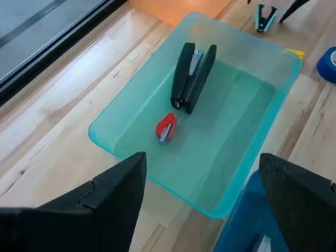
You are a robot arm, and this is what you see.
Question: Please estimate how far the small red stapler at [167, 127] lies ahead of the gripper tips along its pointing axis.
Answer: 8.2 in more.

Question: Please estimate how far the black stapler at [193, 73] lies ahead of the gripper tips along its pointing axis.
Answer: 10.5 in more.

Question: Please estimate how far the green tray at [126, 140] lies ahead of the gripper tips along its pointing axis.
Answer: 8.3 in more.

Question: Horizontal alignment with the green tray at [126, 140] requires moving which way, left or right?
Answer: Left, that's it.

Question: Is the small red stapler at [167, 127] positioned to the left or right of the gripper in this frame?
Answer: Left, no doubt.

